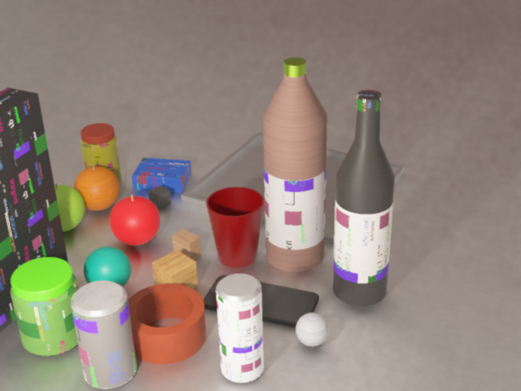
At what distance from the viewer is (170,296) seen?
109.8 cm

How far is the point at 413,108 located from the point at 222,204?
1.983ft

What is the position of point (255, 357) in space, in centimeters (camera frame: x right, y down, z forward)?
(-0.6, 19.6, 99.0)

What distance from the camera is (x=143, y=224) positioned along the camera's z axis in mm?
1230

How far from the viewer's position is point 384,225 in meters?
1.072

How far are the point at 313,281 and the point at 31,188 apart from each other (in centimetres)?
41.4

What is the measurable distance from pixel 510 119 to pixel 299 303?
28.41 inches

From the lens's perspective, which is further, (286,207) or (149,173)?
(149,173)

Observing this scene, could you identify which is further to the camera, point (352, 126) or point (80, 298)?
point (352, 126)

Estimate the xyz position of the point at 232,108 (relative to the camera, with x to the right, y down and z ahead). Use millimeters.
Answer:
(-58, -179, 1685)

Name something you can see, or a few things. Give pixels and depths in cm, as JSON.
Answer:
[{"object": "box", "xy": [162, 174], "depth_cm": 140.1}, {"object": "cup", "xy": [235, 230], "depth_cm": 116.7}]

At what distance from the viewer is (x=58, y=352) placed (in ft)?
3.451

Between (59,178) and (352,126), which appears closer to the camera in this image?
(59,178)

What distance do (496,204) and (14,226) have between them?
764 mm

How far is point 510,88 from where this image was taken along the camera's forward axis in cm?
173.9

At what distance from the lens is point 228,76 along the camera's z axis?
183.1 cm

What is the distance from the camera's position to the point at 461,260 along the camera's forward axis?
1.217m

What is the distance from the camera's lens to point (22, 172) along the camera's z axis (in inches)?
42.20
